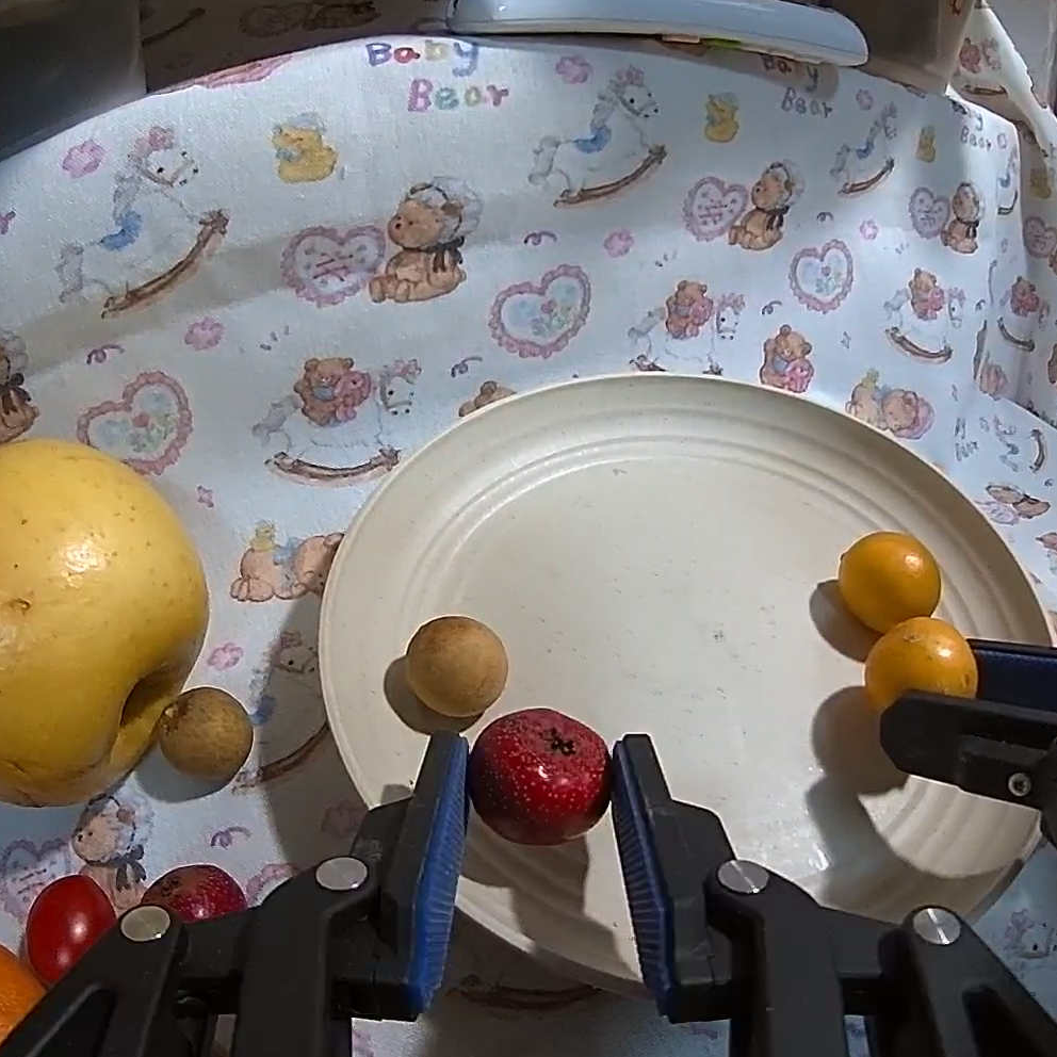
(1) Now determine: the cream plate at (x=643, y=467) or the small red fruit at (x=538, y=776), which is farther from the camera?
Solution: The cream plate
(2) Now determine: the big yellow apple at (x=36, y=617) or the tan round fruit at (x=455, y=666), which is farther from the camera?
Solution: The tan round fruit
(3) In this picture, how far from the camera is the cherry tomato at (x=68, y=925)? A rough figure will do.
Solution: 10 centimetres
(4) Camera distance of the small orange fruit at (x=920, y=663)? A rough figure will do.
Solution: 13 centimetres
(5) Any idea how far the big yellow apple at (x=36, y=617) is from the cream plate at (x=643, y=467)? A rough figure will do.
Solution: 18 centimetres
